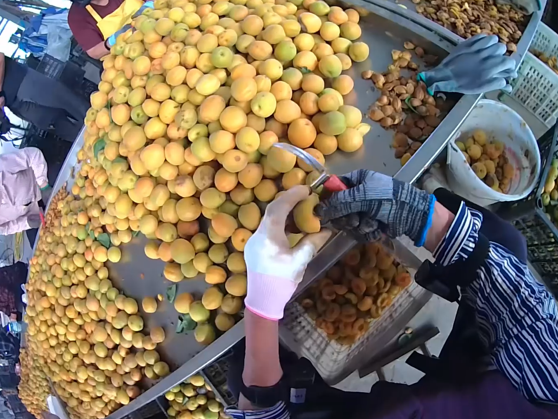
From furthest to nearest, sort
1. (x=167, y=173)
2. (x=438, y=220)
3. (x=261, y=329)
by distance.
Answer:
(x=167, y=173), (x=261, y=329), (x=438, y=220)

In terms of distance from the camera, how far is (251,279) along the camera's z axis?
0.283 m

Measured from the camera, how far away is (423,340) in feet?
2.042

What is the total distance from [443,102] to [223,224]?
482mm

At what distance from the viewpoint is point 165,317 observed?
53.8 cm

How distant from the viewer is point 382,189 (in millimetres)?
247

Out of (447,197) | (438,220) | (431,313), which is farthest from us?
(431,313)

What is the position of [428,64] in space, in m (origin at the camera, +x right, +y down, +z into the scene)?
(0.310, -0.302, 0.392)

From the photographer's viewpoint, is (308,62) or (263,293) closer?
(263,293)

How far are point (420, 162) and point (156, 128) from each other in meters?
0.493

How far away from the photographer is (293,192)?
27.5 centimetres

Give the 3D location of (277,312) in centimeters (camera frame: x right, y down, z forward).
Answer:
(-0.1, 11.9, 27.8)

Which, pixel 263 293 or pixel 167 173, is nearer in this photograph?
pixel 263 293

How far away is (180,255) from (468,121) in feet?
2.742

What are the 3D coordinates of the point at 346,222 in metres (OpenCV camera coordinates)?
(0.074, 0.014, 0.269)

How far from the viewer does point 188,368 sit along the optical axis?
1.400 feet

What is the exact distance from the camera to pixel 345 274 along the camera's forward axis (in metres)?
0.709

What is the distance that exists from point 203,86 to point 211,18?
19.7 cm

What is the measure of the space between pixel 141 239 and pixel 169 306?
7.83 inches

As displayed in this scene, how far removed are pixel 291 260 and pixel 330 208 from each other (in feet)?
0.233

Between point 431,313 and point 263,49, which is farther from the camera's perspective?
point 431,313

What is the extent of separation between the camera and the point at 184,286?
0.518 meters

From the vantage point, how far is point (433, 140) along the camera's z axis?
1.114 ft
